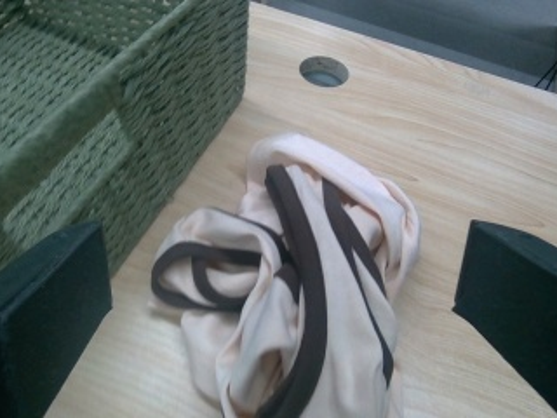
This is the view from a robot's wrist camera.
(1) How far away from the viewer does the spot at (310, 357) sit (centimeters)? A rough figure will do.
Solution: Around 16 cm.
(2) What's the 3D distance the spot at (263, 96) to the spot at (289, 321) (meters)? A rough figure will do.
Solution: Roughly 0.24 m.
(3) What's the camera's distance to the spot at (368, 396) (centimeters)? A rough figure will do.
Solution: The depth is 16 cm.
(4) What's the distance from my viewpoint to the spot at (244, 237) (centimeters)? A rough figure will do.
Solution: About 21 cm.
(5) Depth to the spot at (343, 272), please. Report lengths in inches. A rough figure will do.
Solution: Somewhere near 7 in.
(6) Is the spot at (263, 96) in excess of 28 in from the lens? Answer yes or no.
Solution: No.
